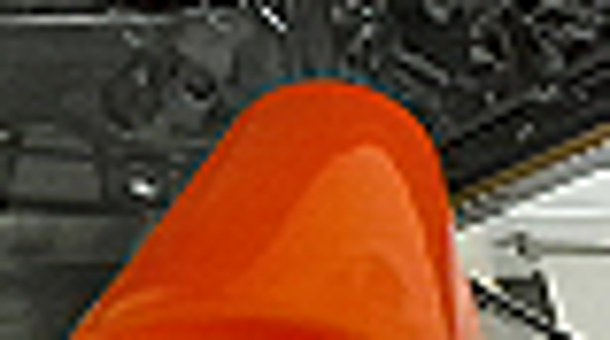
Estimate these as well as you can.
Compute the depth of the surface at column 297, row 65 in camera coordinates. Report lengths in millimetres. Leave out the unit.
1058
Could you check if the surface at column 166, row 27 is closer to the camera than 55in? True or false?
true
